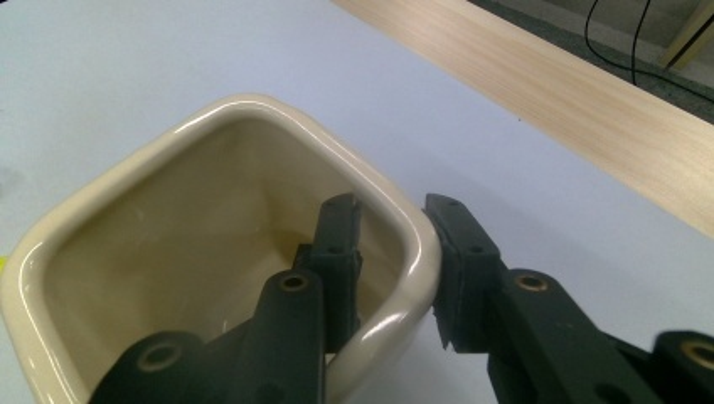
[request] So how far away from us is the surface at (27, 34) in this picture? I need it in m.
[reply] 0.293 m.
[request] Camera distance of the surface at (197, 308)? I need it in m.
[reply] 0.147 m.
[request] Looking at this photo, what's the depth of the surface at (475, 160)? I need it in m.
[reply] 0.216 m.
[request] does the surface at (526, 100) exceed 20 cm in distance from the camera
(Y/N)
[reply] Y.
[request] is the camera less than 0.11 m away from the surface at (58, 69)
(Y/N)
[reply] N.
